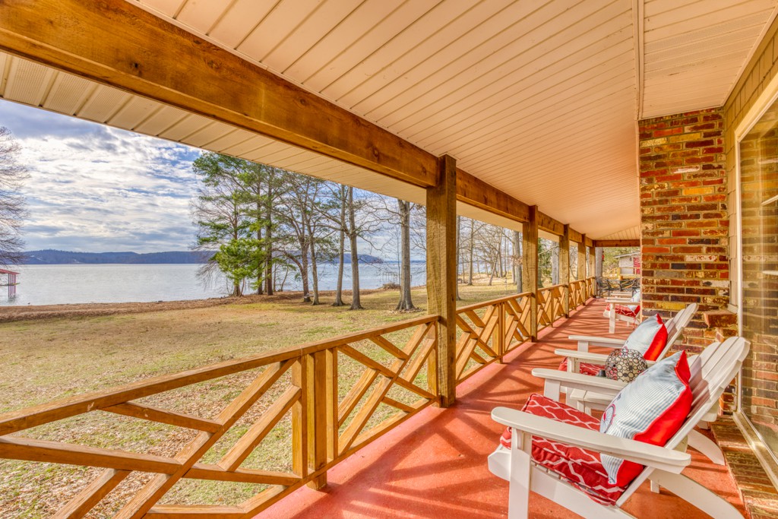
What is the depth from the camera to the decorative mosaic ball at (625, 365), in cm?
218.9
